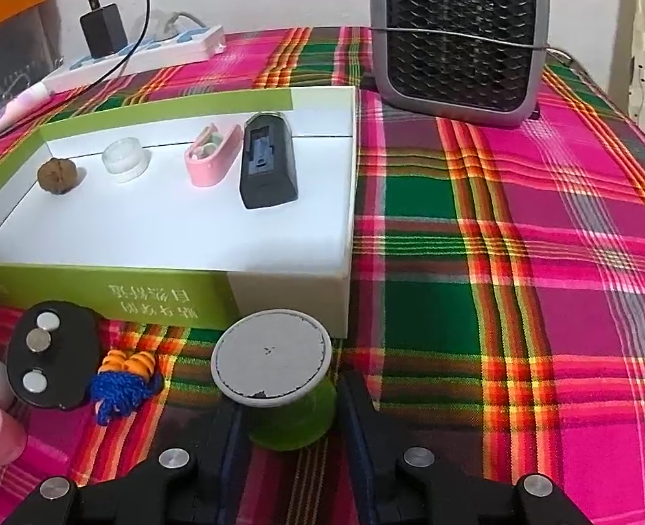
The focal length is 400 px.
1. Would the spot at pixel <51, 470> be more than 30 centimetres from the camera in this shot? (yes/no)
no
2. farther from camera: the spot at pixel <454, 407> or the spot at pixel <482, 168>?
It would be the spot at pixel <482, 168>.
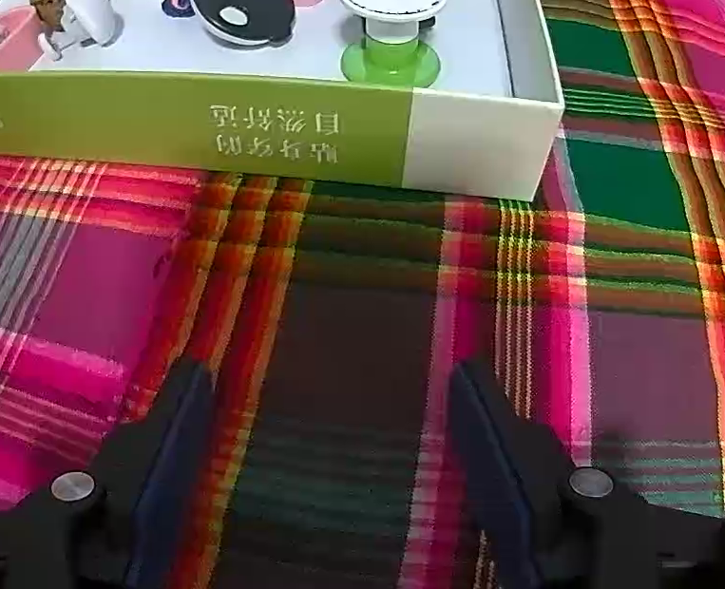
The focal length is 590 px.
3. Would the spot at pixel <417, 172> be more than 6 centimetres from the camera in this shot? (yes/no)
yes
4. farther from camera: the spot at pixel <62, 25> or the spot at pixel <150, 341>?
It would be the spot at pixel <62, 25>.
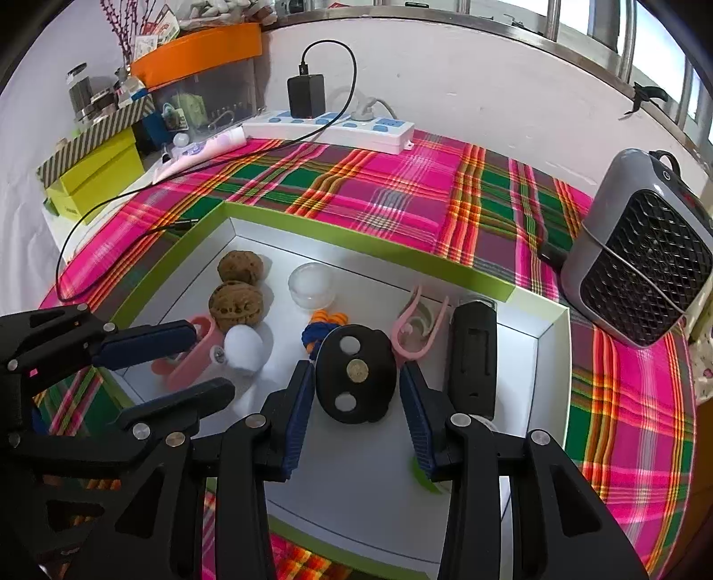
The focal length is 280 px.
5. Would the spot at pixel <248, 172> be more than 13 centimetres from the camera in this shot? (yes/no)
yes
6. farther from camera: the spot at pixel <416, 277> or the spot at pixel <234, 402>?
It would be the spot at pixel <416, 277>.
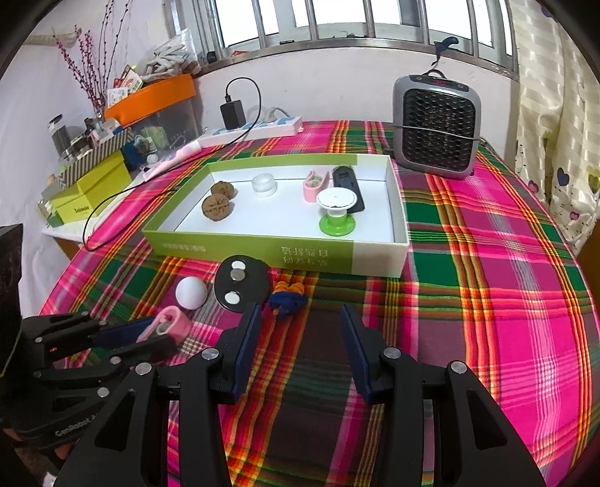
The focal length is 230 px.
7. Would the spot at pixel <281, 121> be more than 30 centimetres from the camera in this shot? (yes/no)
yes
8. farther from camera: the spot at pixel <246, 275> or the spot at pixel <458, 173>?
It would be the spot at pixel <458, 173>.
